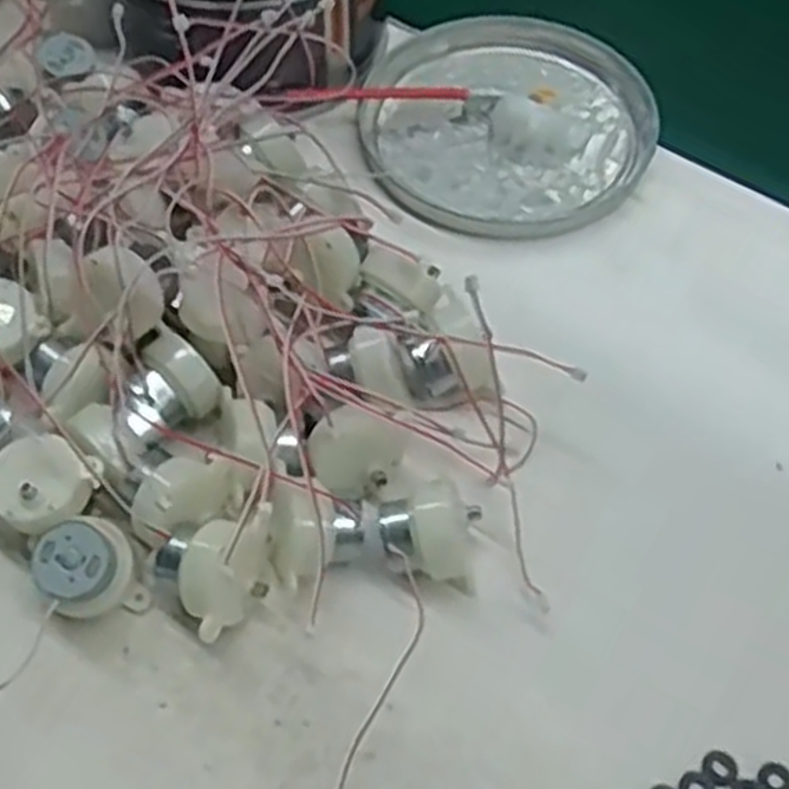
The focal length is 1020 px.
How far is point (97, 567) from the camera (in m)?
0.316
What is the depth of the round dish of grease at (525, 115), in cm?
46.4
